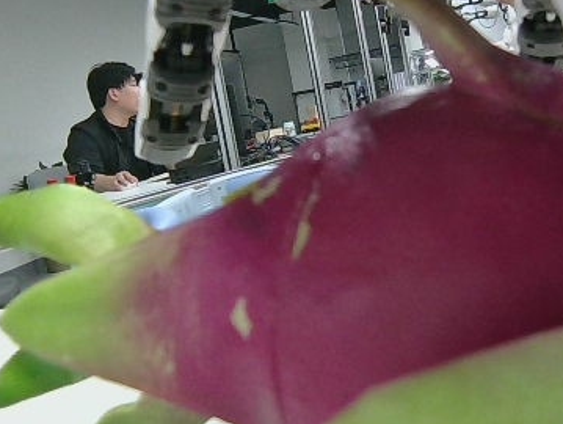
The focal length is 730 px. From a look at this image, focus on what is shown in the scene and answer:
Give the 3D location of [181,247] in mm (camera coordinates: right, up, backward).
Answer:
(-18, -6, -132)

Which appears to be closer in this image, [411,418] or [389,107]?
[411,418]

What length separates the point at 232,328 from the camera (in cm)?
11.9

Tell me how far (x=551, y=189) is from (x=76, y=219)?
127mm

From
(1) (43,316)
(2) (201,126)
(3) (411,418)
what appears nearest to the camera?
(3) (411,418)

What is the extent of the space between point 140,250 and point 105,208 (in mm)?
56

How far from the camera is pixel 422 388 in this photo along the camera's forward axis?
0.096 m

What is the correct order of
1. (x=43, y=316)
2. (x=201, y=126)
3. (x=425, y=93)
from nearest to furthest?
(x=425, y=93), (x=43, y=316), (x=201, y=126)

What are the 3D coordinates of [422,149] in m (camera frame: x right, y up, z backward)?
(0.021, 0.009, -0.108)

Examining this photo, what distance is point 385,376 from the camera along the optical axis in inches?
3.97

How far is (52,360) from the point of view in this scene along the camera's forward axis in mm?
137

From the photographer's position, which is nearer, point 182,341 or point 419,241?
point 419,241

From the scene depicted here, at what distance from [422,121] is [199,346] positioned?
52 mm

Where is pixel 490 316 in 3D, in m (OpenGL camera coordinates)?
(0.028, -0.014, -0.096)

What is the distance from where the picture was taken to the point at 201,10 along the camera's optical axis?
0.434 feet

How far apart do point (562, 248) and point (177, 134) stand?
0.320ft

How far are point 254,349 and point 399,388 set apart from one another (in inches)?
1.05

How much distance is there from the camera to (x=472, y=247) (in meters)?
0.098

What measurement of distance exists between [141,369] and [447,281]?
2.30 inches

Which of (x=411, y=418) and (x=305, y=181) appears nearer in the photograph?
(x=411, y=418)

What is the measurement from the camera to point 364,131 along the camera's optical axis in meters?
0.116

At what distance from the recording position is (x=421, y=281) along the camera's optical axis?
0.329ft

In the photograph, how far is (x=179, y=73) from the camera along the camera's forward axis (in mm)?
150
